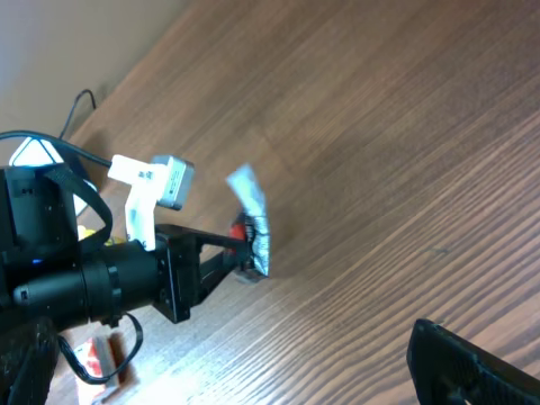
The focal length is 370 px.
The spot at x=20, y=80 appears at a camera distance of 54.1 centimetres.
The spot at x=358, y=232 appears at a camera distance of 37.9 centimetres.
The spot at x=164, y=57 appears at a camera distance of 59.1 centimetres.
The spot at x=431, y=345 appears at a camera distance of 8.8 centimetres.
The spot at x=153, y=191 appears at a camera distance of 27.8 centimetres.
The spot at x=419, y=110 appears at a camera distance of 39.0 centimetres.
